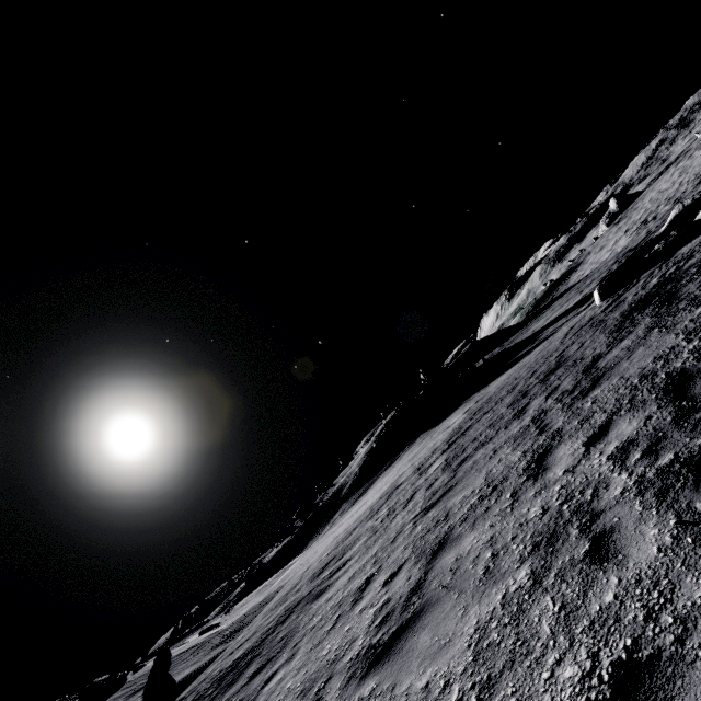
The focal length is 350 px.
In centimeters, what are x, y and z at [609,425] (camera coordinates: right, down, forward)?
(368, 107, 498)

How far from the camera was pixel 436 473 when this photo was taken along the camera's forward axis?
10.8 meters

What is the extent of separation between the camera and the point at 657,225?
108ft

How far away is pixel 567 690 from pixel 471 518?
3634 millimetres

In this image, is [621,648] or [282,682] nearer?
[621,648]

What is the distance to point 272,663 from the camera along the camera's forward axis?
7398mm

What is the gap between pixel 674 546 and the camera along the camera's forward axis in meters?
2.59

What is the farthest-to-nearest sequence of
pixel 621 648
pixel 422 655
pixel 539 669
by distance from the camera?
1. pixel 422 655
2. pixel 539 669
3. pixel 621 648

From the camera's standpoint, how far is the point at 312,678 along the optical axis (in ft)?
17.1

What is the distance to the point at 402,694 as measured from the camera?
3404mm

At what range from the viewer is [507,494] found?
555 cm

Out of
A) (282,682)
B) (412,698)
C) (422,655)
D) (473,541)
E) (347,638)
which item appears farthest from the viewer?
(282,682)

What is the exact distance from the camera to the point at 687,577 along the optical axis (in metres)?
2.32

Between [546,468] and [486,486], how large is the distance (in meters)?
1.49

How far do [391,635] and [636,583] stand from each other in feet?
10.4

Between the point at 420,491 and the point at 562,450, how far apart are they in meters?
5.87

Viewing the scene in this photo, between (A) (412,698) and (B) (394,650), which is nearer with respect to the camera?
(A) (412,698)

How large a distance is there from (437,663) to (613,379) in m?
5.54

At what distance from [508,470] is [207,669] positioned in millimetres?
12127

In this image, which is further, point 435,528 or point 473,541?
point 435,528

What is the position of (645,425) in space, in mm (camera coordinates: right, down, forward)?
(3602, 916, 4277)

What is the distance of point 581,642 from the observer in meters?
2.49

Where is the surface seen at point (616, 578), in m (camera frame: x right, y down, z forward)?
(2.06, 1.77, 2.72)
